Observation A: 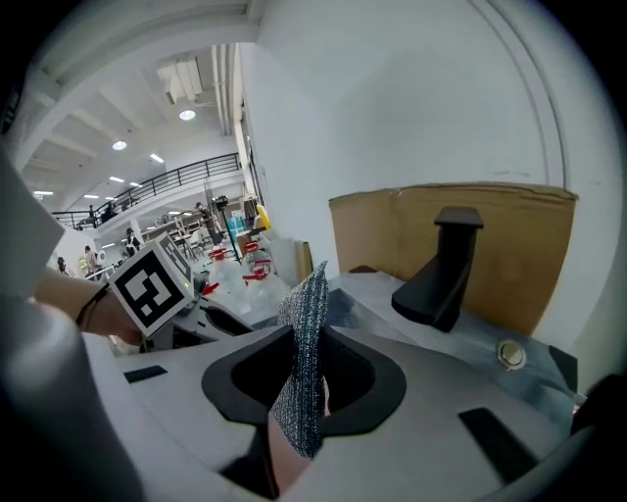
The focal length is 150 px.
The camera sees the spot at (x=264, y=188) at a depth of 175.2 centimetres.
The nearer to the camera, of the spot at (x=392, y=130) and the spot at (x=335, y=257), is the spot at (x=392, y=130).
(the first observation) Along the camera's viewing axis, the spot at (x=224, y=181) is 479.0 centimetres out.
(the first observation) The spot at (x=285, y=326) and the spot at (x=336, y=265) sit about 58.3 centimetres from each other.
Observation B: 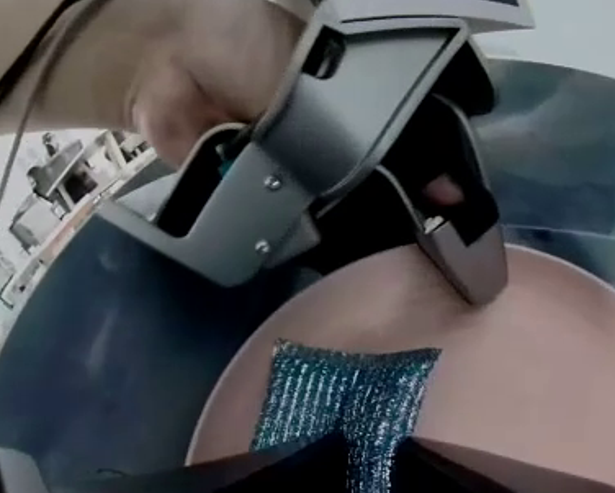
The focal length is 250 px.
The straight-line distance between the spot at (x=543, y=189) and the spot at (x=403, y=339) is 15.7 centimetres.
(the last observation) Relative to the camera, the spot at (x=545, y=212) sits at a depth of 14.2 centimetres.
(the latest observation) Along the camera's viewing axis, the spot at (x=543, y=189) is 13.4 centimetres out.
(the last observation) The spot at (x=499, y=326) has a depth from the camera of 10.3 centimetres.
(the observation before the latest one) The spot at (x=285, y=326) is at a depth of 9.8 centimetres.
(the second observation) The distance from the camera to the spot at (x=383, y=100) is 6.9 centimetres.
